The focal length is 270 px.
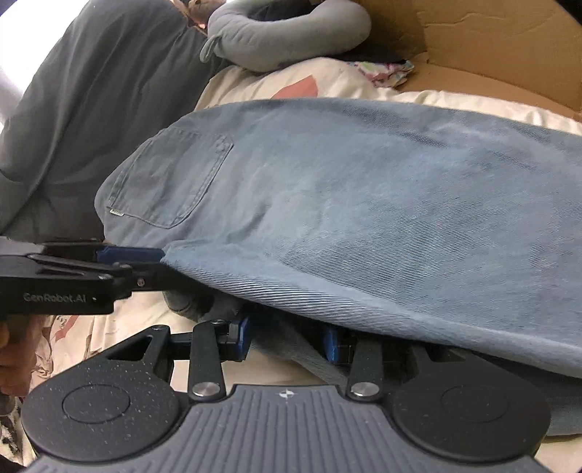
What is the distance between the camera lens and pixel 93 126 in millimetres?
368

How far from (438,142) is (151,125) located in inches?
17.88

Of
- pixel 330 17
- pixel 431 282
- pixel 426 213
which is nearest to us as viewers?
pixel 431 282

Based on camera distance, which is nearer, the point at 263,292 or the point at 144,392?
the point at 144,392

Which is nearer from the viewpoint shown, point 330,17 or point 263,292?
point 263,292

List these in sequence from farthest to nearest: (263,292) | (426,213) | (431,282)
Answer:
1. (426,213)
2. (431,282)
3. (263,292)

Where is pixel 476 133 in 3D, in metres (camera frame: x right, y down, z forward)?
(0.170, -0.100, 0.181)

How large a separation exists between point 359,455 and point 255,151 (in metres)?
0.29

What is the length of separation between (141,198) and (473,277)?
0.36m

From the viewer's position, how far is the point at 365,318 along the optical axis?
3.36 inches

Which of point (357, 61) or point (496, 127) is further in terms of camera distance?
point (357, 61)

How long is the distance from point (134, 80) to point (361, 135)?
0.44 metres

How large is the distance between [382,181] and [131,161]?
343 mm

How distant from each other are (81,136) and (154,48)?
22.0 centimetres

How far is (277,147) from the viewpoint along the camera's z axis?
0.901 ft

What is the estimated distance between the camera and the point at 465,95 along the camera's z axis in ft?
0.76

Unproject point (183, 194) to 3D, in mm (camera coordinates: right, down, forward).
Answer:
(-126, -62, 306)

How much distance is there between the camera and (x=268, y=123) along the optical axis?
29.8 centimetres

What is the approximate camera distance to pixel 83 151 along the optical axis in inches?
14.64

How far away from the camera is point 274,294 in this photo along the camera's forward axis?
4.17 inches

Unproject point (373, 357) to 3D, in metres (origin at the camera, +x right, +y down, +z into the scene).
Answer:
(0.025, 0.033, 0.071)

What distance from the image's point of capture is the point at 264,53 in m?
0.33

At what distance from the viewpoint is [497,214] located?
0.14m
